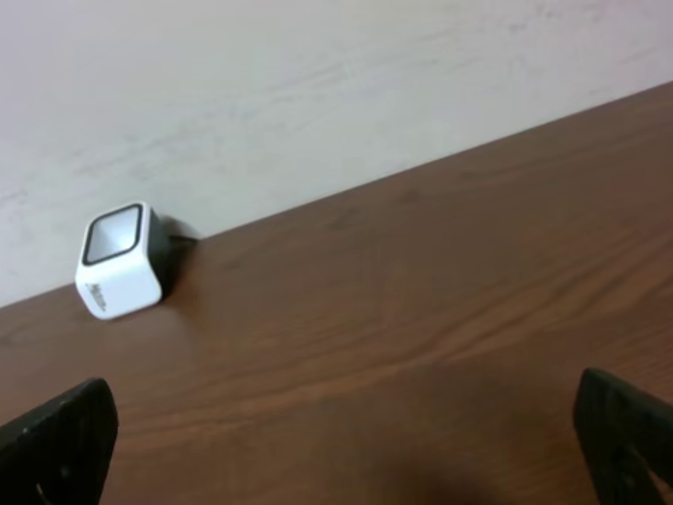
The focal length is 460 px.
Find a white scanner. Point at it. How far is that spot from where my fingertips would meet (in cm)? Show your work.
Where the fingertips would meet: at (337, 417), depth: about 9.5 cm
White scanner: at (118, 263), depth: about 48.1 cm
Ahead = object depth - fingertip depth = 48.1 - 9.5 = 38.6 cm
Right of the fingertips: about -23.3 cm
Down from the fingertips: about -2.2 cm
Distance = sqrt(ahead^2 + right^2 + down^2) = sqrt(38.6^2 + (-23.3)^2 + (-2.2)^2) = 45.1 cm
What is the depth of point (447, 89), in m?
0.535
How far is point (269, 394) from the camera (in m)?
0.337
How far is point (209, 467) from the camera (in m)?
0.300
